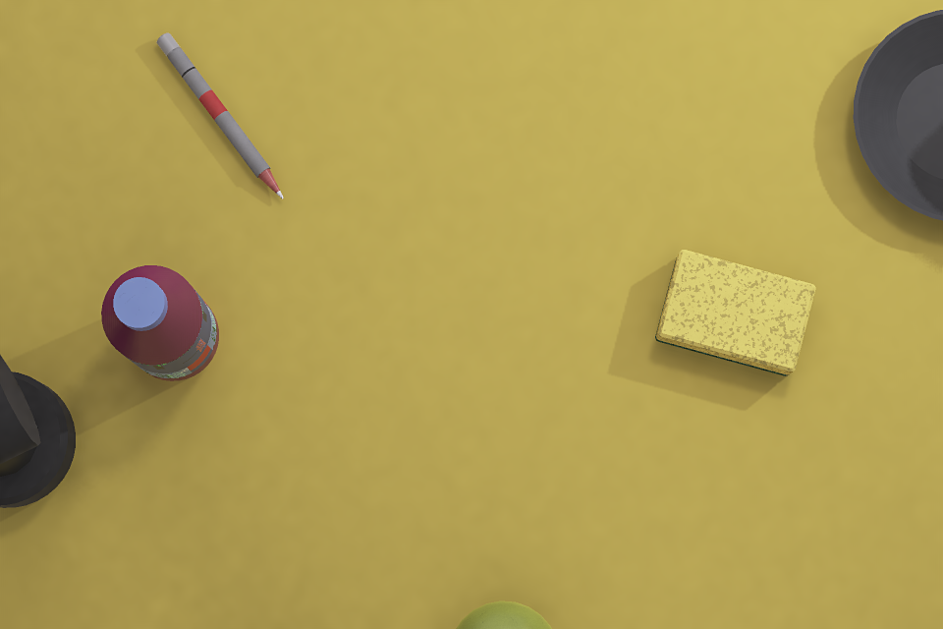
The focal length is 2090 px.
The z-distance from the camera to the pen @ x=217, y=111 is 4.5 feet.
The actual distance between the pen @ x=217, y=111 and the surface at x=619, y=139 is close to 0.9 feet.
The distance from the camera to the bottle @ x=160, y=322 is 4.0 feet.
In camera coordinates, the sponge @ x=735, y=313 has a depth of 4.4 feet.
Along the camera's viewing axis, the surface at x=361, y=135 is 4.5 feet out.
The surface at x=690, y=498 appears at a camera distance of 4.4 feet.
